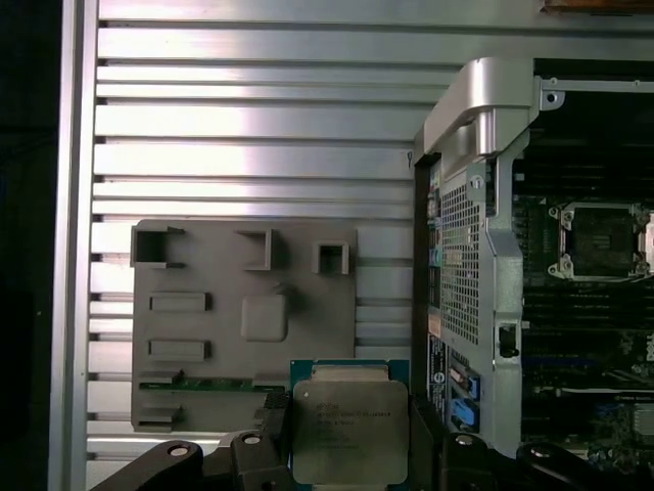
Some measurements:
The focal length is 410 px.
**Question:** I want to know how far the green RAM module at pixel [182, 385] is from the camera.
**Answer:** Approximately 0.380 m.

